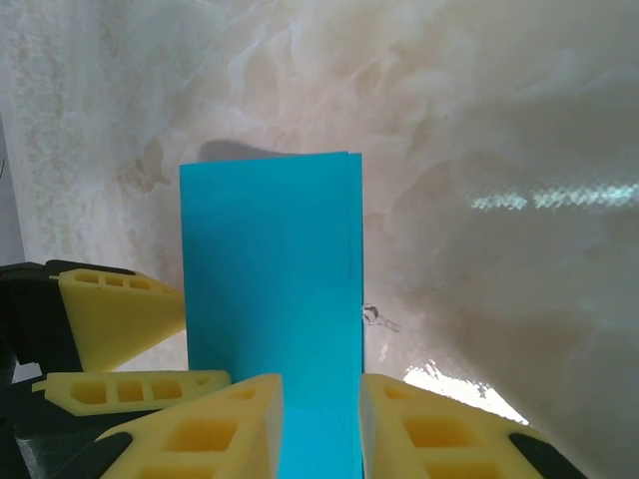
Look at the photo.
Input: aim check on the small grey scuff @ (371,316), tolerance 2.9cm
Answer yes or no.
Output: yes
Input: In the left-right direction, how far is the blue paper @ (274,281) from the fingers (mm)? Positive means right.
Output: -16
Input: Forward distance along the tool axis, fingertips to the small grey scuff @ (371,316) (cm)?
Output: 2.8
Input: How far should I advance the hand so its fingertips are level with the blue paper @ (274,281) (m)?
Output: 0.047
